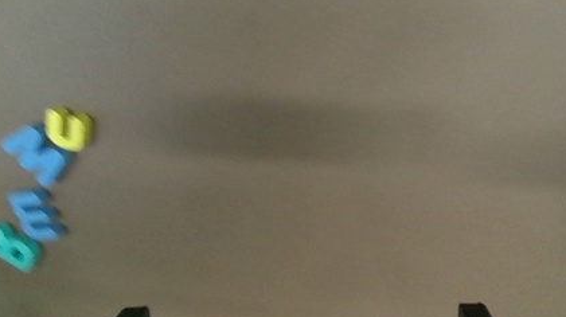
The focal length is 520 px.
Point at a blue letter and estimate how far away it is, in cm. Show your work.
Pixel: (43, 160)
Edge pixels: (16, 131), (61, 173)
Size in pixels = √((61 − 16)² + (173 − 131)²) = 62 px
Real size ≈ 3.8 cm
Depth = focal length × real size ÷ size in pixels = 520 × 3.8 ÷ 62 = 31.9 cm
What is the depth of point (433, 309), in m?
0.337
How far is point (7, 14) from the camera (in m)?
0.302
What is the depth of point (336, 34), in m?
0.276
